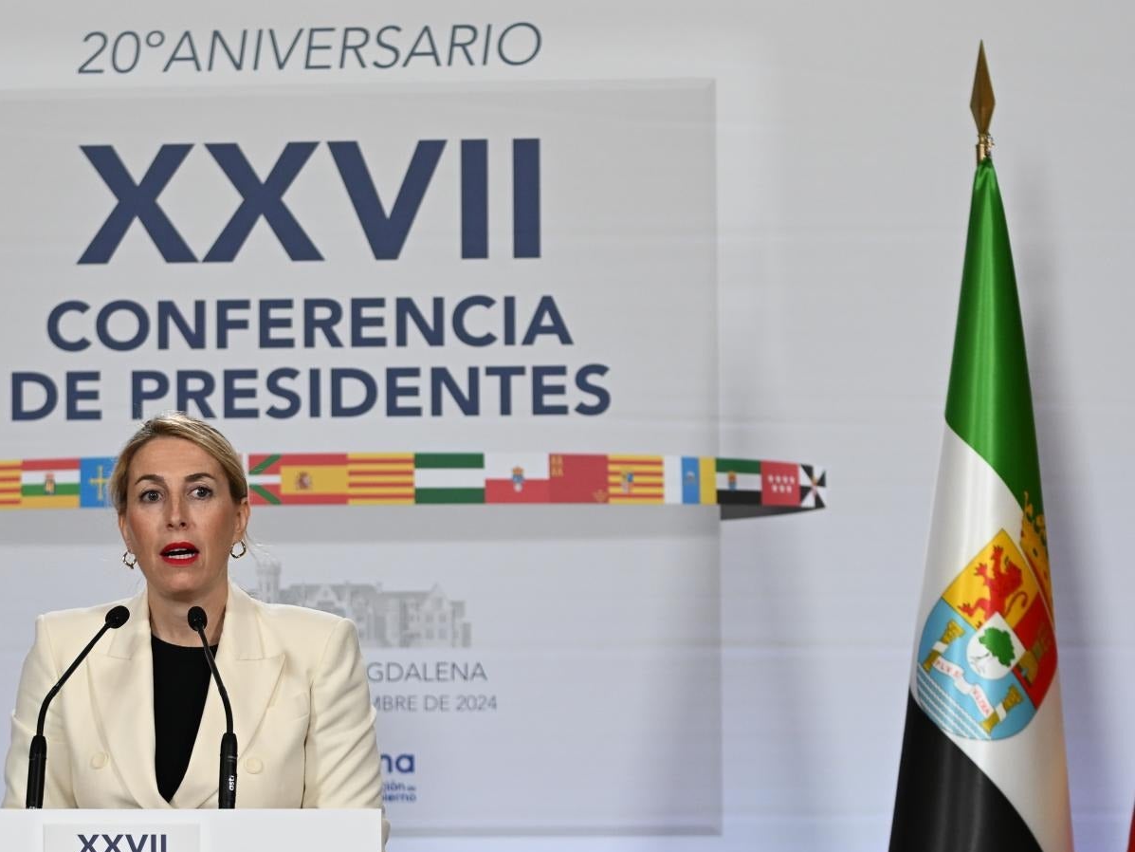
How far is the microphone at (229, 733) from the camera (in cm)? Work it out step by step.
Edges: (201, 607), (234, 808)
Real size across the line of sight ≈ 23.0 cm
Size in pixels = √((234 − 201)² + (808 − 607)²) = 204 px
Focal length ≈ 7350 px
Depth = focal length × real size / size in pixels = 7350 × 23.0 / 204 = 828.7 cm
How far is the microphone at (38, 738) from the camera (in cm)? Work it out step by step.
Edges: (118, 605), (25, 807)
Real size across the line of sight ≈ 25.0 cm
Size in pixels = √((118 − 25)² + (807 − 605)²) = 222 px
Depth = focal length × real size / size in pixels = 7350 × 25.0 / 222 = 827.7 cm
